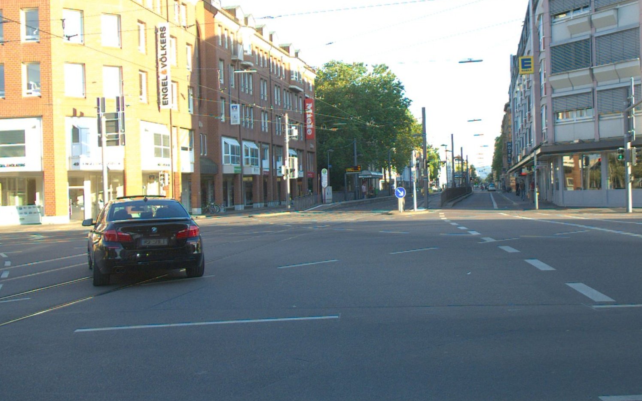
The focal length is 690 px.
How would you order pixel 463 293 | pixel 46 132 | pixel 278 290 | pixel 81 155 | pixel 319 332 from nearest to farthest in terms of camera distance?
pixel 319 332
pixel 463 293
pixel 278 290
pixel 81 155
pixel 46 132

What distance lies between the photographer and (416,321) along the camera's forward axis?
8030 mm

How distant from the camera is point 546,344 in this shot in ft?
22.0

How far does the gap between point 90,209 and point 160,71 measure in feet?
34.4

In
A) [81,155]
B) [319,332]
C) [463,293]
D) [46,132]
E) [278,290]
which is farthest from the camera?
[46,132]

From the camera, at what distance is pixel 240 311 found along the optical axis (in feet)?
30.5

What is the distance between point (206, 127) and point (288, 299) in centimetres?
5252

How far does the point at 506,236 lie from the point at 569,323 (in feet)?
39.2

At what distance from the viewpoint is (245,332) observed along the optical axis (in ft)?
25.8

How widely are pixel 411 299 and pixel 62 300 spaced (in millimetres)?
5627

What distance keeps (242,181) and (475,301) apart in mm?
58581

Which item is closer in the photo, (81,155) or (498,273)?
(498,273)

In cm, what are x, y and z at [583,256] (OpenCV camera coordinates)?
(511, 104, 1325)

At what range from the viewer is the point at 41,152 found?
44.3 metres

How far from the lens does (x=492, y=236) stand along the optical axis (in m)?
19.6

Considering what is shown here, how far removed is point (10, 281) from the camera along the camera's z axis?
1426 centimetres

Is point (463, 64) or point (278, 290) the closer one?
point (278, 290)

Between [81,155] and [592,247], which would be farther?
[81,155]

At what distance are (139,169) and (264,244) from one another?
28.3 m

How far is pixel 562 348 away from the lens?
254 inches

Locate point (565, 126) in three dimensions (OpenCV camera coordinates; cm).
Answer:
(1515, -436, 4215)

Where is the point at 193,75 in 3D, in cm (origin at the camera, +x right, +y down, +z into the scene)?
(-1031, -964, 5662)

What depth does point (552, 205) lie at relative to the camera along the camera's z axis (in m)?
45.9
